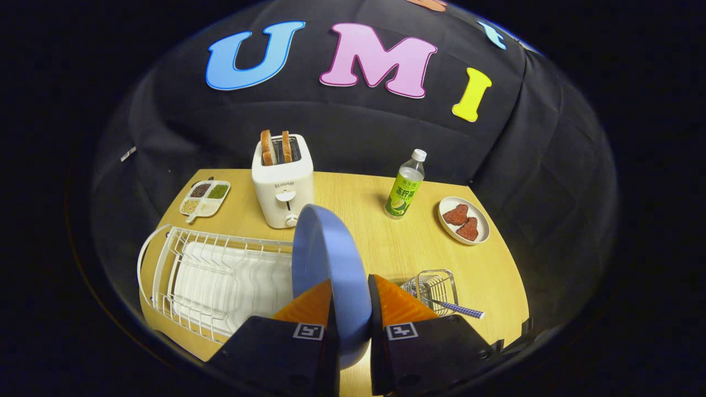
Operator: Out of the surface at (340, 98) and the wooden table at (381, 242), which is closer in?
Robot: wooden table at (381, 242)
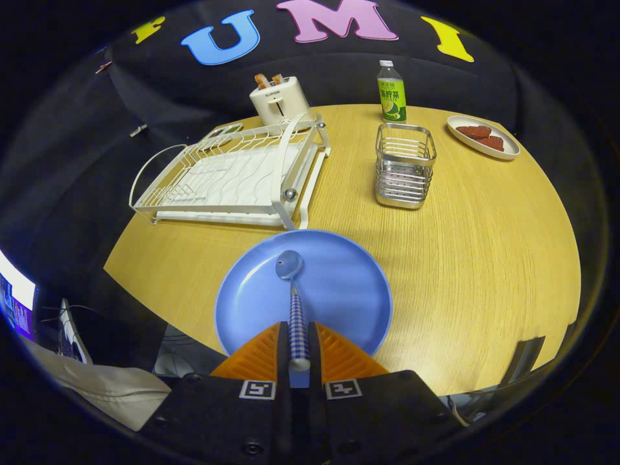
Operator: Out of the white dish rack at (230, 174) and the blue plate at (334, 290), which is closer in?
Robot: blue plate
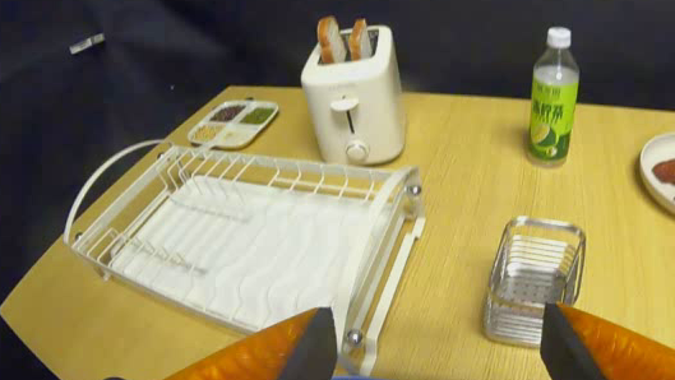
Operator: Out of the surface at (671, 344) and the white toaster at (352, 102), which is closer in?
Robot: surface at (671, 344)
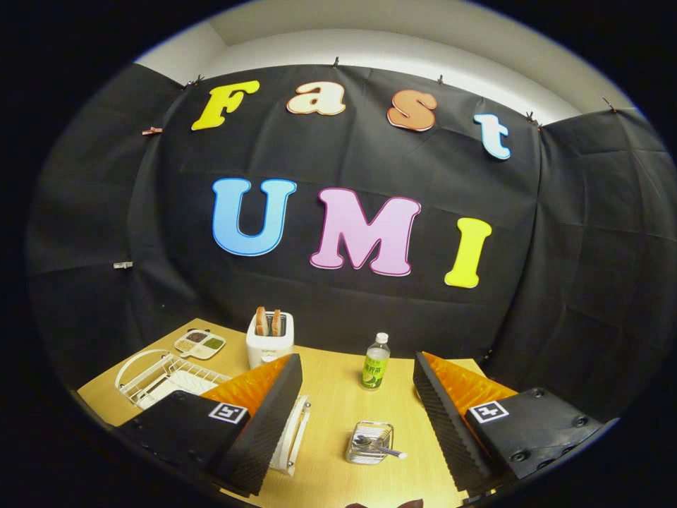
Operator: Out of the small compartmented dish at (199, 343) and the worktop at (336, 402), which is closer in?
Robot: worktop
